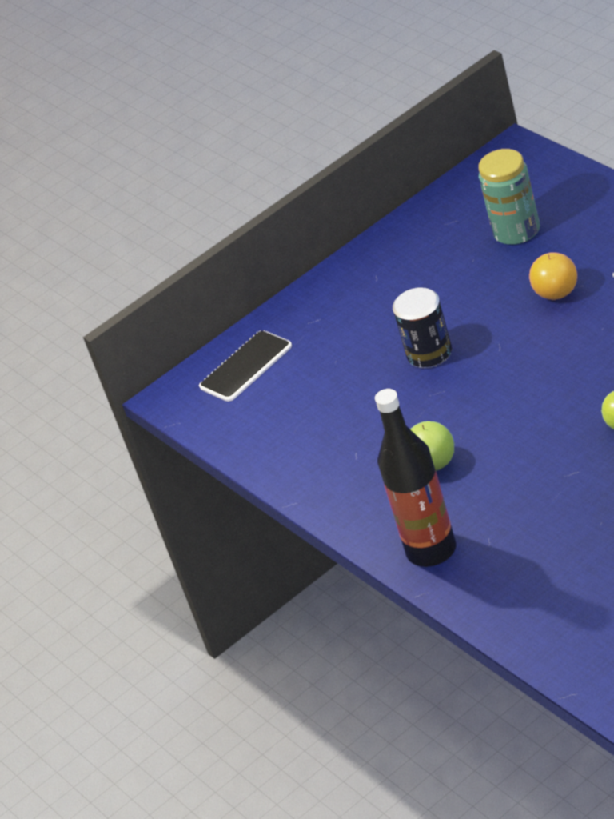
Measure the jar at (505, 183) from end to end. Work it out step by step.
Physical size ≈ 15.9 cm
Edges: (497, 150), (520, 243)
Size in the image = √((520 − 497)² + (243 − 150)²) = 96 px
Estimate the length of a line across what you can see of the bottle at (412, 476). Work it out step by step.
Physical size ≈ 7.5 cm
Edges: (384, 485), (435, 470)
Size in the image = √((435 − 384)² + (485 − 470)²) = 53 px
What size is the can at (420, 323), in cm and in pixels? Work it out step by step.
Physical size ≈ 12.6 cm
Edges: (412, 290), (432, 366)
Size in the image = √((432 − 412)² + (366 − 290)²) = 79 px
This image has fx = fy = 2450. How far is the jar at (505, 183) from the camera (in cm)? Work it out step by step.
Depth = focal length × physical size ÷ size in the image = 2450 × 15.9 ÷ 96 = 405.8 cm
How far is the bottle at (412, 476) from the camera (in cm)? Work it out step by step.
Depth = focal length × physical size ÷ size in the image = 2450 × 7.5 ÷ 53 = 346.7 cm
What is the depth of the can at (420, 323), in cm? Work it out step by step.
Depth = focal length × physical size ÷ size in the image = 2450 × 12.6 ÷ 79 = 390.8 cm
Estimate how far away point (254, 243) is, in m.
4.05
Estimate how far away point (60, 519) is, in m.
4.78
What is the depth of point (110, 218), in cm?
550.2
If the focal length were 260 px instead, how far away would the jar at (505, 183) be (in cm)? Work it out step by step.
Depth = focal length × physical size ÷ size in the image = 260 × 15.9 ÷ 96 = 43.1 cm
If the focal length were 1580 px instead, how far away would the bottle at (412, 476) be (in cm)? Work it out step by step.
Depth = focal length × physical size ÷ size in the image = 1580 × 7.5 ÷ 53 = 223.6 cm
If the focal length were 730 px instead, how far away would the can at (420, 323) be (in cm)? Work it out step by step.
Depth = focal length × physical size ÷ size in the image = 730 × 12.6 ÷ 79 = 116.4 cm
